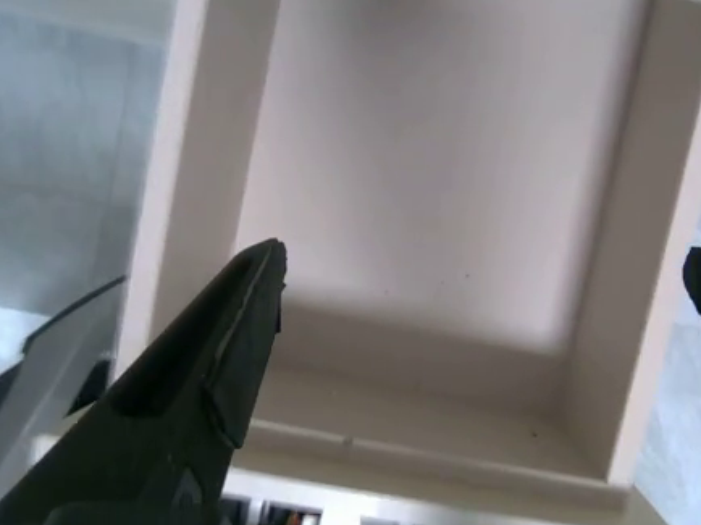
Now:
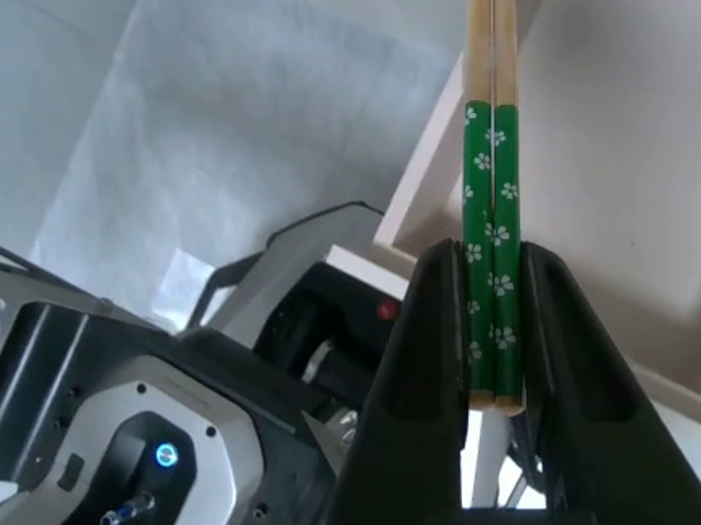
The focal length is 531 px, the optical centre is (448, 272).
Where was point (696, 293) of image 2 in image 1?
[550, 314]
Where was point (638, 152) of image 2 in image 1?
[448, 164]
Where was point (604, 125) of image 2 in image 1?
[400, 137]
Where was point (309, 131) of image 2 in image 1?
[56, 176]
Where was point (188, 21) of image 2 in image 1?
out of view
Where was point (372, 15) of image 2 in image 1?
[78, 19]
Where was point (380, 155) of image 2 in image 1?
hidden
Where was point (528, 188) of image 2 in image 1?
[327, 235]
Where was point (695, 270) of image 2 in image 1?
[542, 289]
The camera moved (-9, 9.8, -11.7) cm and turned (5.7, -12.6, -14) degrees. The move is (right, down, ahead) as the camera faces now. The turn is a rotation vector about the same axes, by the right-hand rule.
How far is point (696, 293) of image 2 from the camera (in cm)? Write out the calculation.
Match in image 1: (550, 314)
Lens distortion: small
With the camera's turn undone = (550, 314) rotated by (-5.7, 12.6, 14) degrees = (659, 413)
Disparity in y = 413 − 293 = 120 px
Pixels from centre = 413 − 272 = 141 px
Depth = (focal length × move down − pixels from centre × move ahead) ÷ disparity = (531 × 9.8 − 141 × (-11.7)) ÷ 120 = (5203.8 − (-1649.7)) ÷ 120 = 6853.5 ÷ 120 = 57.1 cm
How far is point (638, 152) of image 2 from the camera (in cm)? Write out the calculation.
Match in image 1: (448, 164)
Lens distortion: small
With the camera's turn undone = (448, 164) rotated by (-5.7, 12.6, 14) degrees = (585, 233)
Disparity in y = 233 − 152 = 81 px
Pixels from centre = 233 − 272 = -39 px
Depth = (focal length × move down − pixels from centre × move ahead) ÷ disparity = (531 × 9.8 − (-39) × (-11.7)) ÷ 81 = (5203.8 − 456.3) ÷ 81 = 4747.5 ÷ 81 = 58.6 cm
